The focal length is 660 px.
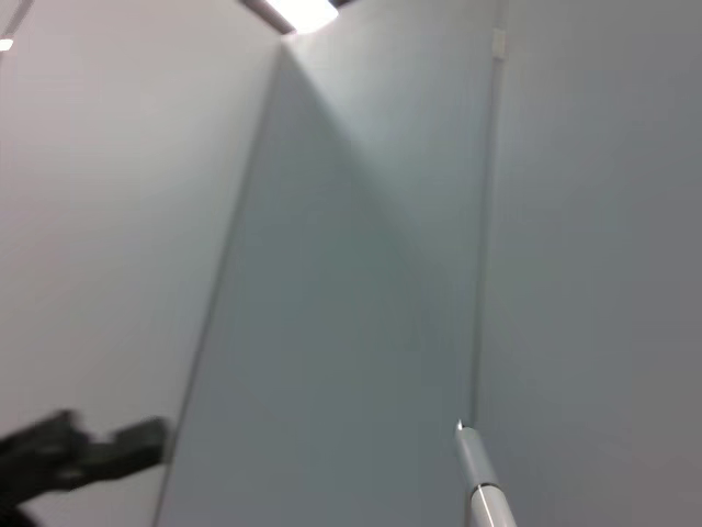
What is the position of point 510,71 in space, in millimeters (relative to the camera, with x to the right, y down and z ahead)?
(160, -204, 704)

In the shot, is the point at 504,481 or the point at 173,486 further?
the point at 173,486

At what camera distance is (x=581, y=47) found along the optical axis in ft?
2.150

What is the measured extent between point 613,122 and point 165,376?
58.7cm

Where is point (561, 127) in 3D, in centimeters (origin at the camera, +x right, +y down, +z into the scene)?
(19.1, -12.9, 62.9)

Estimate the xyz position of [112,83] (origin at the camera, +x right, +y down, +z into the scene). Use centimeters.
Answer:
(-32.7, -24.1, 89.1)

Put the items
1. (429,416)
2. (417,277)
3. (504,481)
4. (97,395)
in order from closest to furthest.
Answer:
(504,481) → (429,416) → (417,277) → (97,395)

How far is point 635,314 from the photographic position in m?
0.508

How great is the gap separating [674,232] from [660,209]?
0.97 inches

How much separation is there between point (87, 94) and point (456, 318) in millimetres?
572

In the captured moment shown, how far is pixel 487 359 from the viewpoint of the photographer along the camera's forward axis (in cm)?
57.8

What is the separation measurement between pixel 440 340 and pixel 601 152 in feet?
0.725

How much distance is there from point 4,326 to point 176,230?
24.7 cm

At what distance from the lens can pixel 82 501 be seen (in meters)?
0.730

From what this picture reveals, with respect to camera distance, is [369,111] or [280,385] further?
[369,111]

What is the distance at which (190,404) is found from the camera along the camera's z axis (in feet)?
2.710

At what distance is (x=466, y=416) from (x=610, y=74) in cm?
34.0

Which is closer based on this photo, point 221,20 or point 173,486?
point 173,486

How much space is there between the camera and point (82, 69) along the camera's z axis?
86.8 centimetres

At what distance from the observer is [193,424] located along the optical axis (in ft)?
2.639

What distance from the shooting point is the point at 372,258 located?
0.727 metres

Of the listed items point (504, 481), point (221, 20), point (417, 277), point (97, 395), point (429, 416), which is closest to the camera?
point (504, 481)

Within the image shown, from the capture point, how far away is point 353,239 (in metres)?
0.762
